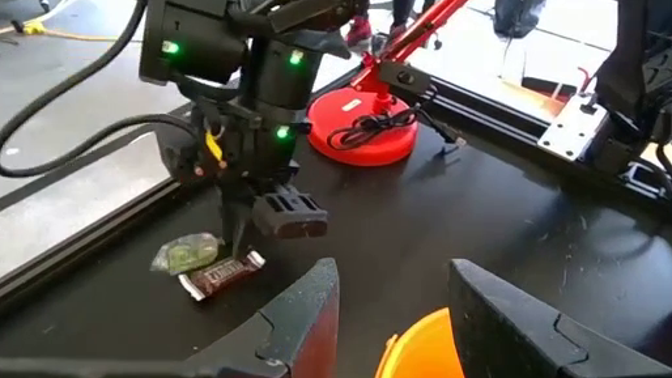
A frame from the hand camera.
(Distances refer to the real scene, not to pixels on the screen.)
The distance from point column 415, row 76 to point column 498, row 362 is 45.4 centimeters.
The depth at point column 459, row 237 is 45.1 centimeters.
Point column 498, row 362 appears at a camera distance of 7.1 centimeters.
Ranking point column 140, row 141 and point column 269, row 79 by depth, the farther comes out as point column 140, row 141.
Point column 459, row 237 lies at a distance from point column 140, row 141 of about 172.4 centimeters.
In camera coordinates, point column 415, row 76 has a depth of 49.2 centimeters.
